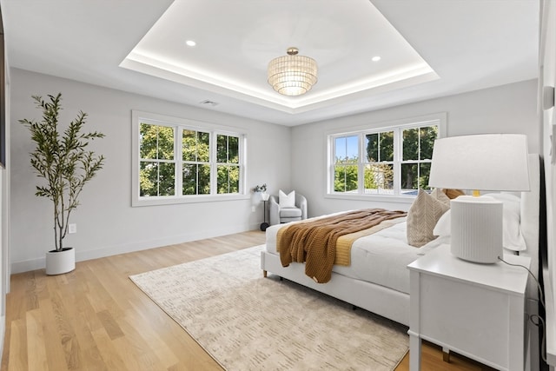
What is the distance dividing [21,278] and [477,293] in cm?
428

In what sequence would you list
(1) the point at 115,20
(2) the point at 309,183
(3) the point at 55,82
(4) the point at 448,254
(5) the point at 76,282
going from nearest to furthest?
(4) the point at 448,254, (1) the point at 115,20, (5) the point at 76,282, (3) the point at 55,82, (2) the point at 309,183

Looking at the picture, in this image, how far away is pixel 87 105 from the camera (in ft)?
12.0

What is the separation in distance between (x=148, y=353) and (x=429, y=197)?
2.36 metres

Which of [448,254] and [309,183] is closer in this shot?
[448,254]

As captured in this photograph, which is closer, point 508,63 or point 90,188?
point 508,63

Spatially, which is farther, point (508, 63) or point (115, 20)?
point (508, 63)

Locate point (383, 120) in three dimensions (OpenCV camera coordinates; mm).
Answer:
(1983, -1224, 4953)

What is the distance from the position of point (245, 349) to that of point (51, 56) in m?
3.58

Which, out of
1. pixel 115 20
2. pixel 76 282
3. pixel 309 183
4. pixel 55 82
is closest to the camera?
pixel 115 20

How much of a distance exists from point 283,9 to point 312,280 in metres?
2.54

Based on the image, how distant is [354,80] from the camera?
418cm

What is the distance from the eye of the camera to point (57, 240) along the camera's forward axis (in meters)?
3.46

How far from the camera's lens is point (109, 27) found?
2396 millimetres

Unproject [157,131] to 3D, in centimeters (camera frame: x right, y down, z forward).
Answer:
(-205, -92, 450)

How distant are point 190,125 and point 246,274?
297cm

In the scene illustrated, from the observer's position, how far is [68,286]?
2811 mm

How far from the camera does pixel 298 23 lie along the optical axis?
2.64 meters

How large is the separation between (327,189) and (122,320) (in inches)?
180

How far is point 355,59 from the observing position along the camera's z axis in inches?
136

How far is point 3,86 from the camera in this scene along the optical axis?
1.85 meters

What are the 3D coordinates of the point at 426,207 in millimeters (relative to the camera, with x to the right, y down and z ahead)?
(1185, 174, 2109)

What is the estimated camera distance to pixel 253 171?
583 centimetres
